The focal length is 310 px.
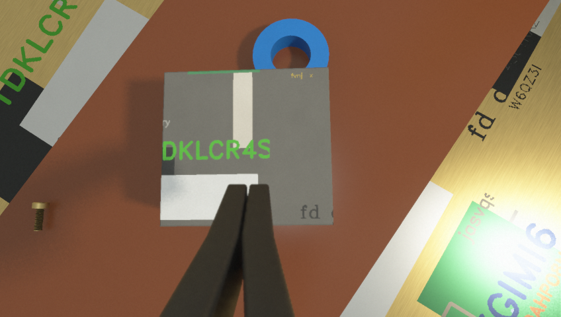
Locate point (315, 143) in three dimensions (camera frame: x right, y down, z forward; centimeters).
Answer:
(2.2, -0.9, 18.6)

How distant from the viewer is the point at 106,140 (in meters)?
0.261

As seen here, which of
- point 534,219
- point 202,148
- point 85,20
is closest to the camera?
point 202,148

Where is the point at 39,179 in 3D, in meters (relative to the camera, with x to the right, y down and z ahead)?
(-0.205, 0.018, 0.260)

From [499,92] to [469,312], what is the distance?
6.93 inches

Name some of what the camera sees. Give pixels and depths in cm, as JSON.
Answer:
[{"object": "box", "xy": [247, 143], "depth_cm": 18.8}, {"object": "bolt", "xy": [40, 214], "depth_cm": 25.0}]

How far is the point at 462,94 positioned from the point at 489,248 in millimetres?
124

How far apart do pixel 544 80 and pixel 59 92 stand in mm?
410

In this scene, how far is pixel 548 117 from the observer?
24.7cm

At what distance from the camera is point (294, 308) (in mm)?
240

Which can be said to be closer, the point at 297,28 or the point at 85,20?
the point at 297,28

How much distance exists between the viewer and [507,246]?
23.8 cm

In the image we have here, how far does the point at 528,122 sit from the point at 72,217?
0.383 metres

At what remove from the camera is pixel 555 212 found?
239 mm

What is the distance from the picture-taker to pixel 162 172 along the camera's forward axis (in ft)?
0.619

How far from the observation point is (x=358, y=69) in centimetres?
25.8

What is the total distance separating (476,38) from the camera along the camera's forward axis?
0.256 meters

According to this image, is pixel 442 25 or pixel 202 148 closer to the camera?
pixel 202 148
